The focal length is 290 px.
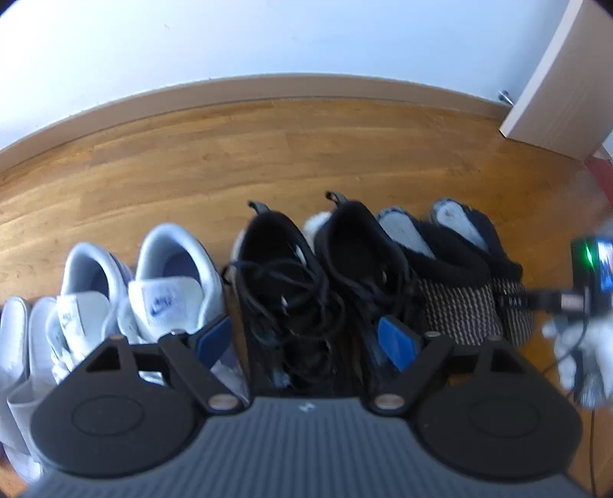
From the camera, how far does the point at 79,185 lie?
32.9 centimetres

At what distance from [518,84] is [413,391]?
2.927ft

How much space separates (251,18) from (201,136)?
0.711 feet

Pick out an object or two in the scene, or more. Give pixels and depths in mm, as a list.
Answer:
- wooden floor (229, 161): 385 mm
- wall (229, 34): 345 mm

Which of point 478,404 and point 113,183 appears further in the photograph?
point 113,183

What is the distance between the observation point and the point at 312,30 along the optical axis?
1.224ft

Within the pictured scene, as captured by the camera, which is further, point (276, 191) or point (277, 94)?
point (277, 94)

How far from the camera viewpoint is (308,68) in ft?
1.45

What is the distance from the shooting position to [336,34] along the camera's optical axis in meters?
0.39

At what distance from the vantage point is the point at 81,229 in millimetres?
294

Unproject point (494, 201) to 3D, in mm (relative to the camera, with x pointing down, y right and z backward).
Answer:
(-86, 352, -444)

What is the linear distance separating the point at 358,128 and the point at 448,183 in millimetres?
189

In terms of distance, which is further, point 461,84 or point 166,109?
point 461,84

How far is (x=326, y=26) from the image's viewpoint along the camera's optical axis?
1.220ft

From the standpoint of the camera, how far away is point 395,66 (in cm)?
46.8

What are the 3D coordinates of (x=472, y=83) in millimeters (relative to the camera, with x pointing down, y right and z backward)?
(-409, 405, -523)

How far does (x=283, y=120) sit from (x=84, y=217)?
1.187 ft

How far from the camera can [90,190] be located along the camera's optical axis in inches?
12.87
